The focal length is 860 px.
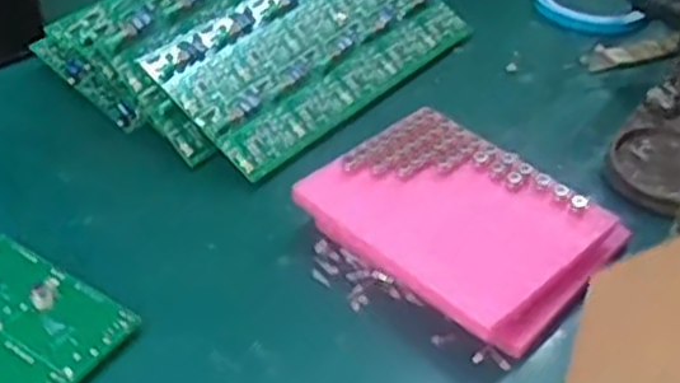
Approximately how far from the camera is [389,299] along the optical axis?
454 mm

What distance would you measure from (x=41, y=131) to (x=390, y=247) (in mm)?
252

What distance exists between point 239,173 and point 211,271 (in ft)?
0.240

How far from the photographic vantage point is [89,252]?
471 millimetres

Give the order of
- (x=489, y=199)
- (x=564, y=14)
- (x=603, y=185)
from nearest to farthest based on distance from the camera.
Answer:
1. (x=489, y=199)
2. (x=603, y=185)
3. (x=564, y=14)

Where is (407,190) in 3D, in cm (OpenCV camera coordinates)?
(3.7, -0.1, 47.0)

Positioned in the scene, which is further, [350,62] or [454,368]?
[350,62]

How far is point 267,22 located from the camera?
56.9 cm

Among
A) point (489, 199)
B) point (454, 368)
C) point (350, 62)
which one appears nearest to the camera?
point (454, 368)

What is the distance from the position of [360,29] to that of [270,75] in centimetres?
7.8

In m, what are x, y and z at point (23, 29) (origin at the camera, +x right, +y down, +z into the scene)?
(-0.216, -0.110, 0.585)

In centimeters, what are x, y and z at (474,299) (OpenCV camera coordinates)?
(6.5, 5.2, 41.5)

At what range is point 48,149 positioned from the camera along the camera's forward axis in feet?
1.765

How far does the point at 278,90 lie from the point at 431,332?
0.637 feet

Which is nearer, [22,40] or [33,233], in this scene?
[33,233]

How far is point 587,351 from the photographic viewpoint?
383 millimetres

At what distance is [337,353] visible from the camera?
43.0cm

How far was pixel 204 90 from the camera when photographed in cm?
52.9

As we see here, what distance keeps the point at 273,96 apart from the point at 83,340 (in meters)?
0.198

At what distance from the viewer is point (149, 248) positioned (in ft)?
1.559

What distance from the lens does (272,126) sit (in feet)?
1.739

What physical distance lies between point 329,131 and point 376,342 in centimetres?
16.2

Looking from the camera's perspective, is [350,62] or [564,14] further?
[564,14]
